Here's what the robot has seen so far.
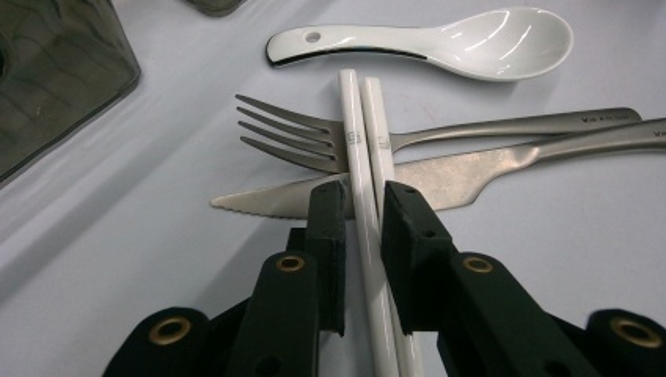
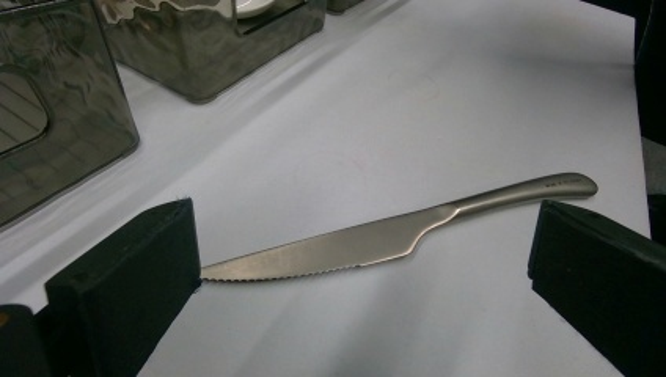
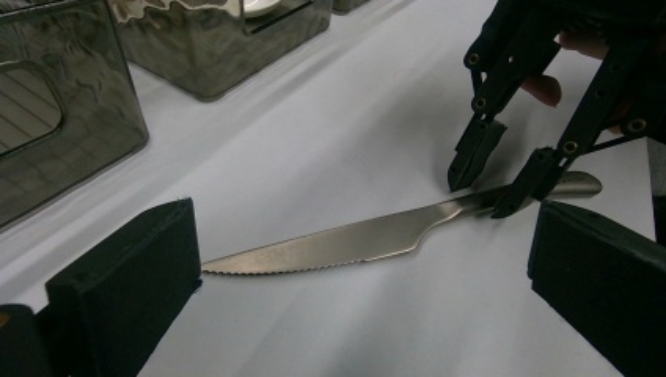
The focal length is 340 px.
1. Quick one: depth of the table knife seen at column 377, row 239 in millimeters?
167 mm.
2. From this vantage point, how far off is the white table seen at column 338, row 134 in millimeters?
212 mm.
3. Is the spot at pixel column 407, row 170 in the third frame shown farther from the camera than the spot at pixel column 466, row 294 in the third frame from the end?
Yes.
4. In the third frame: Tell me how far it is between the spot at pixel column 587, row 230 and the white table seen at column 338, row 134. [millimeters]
157 mm.
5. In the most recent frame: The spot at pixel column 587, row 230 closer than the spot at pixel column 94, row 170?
Yes.
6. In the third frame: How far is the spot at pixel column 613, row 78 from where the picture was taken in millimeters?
134 mm.
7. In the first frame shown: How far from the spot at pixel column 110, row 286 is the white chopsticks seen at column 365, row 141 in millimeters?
94 mm.
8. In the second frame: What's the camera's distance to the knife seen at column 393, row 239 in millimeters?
168 mm.
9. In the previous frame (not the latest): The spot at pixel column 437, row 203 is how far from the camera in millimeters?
188 mm.
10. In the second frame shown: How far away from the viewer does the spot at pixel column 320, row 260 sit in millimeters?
156 mm.
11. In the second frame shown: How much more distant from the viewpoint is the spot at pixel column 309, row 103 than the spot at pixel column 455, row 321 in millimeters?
80 mm.
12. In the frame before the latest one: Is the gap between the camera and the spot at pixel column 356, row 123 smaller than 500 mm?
Yes.
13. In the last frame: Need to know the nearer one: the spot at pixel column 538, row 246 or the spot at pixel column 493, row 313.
The spot at pixel column 538, row 246.
